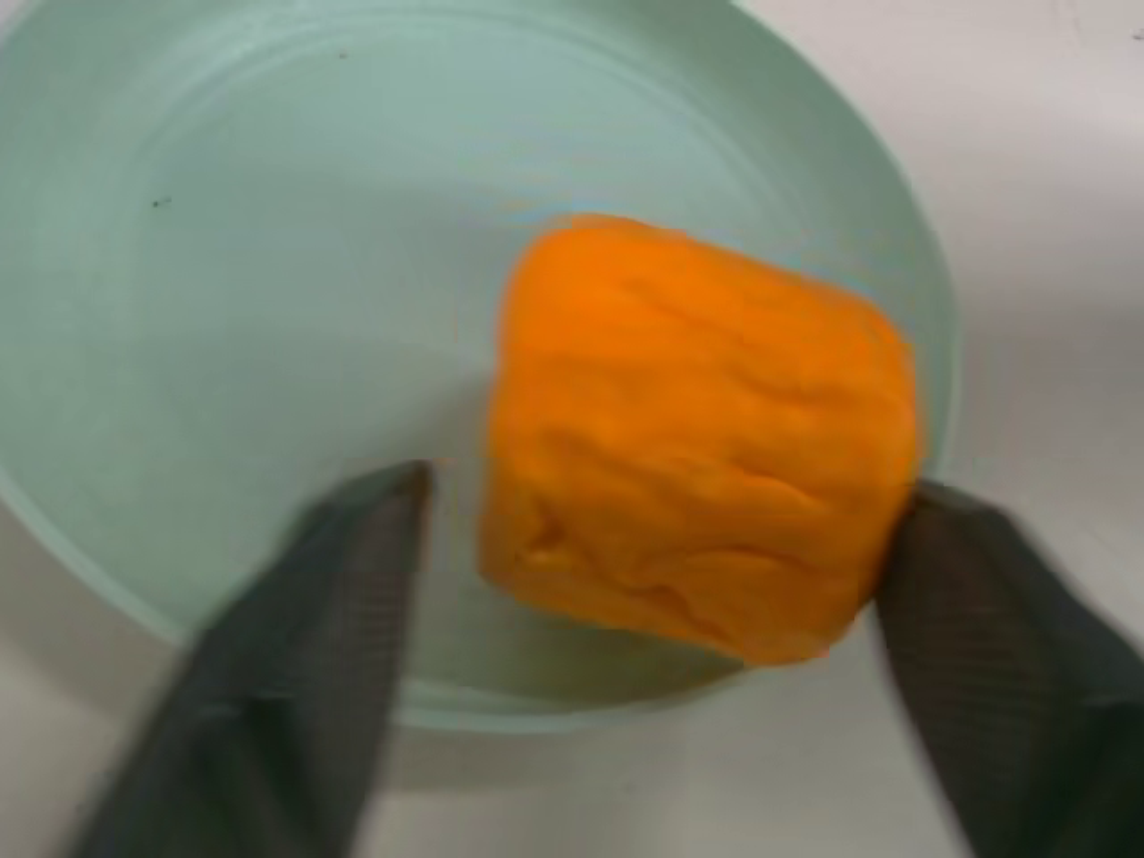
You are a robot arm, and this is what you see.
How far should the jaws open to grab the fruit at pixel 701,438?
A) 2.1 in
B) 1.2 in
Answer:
A)
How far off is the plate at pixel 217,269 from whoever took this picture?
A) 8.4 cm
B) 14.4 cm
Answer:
B)
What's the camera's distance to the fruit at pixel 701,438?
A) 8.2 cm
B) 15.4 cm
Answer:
A)
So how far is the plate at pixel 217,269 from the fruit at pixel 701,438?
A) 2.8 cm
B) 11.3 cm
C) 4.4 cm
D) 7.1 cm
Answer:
B)
